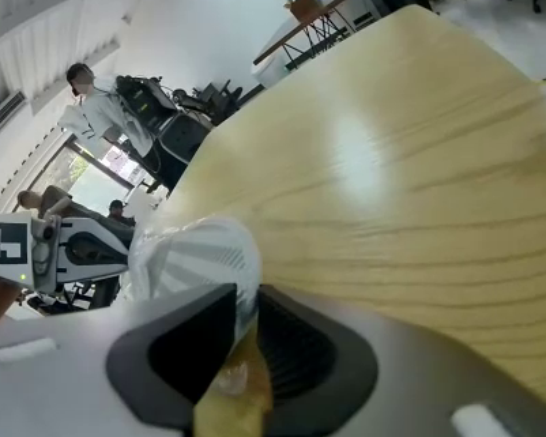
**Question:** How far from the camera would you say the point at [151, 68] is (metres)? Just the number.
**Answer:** 3.12

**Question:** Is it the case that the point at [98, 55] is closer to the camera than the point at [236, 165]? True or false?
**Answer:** False.

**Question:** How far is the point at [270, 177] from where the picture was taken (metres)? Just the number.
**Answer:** 0.23

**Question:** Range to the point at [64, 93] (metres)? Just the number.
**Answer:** 2.15

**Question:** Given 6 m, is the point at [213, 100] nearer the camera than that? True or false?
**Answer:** True.

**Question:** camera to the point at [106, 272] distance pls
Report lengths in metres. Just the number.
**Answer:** 0.22

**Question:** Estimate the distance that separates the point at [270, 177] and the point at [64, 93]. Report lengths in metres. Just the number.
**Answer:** 4.68

